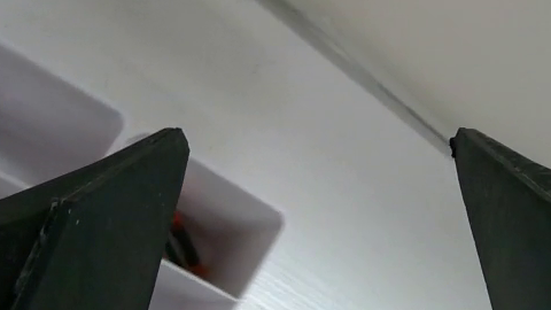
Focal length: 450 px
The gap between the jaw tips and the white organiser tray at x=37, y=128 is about 21 centimeters.
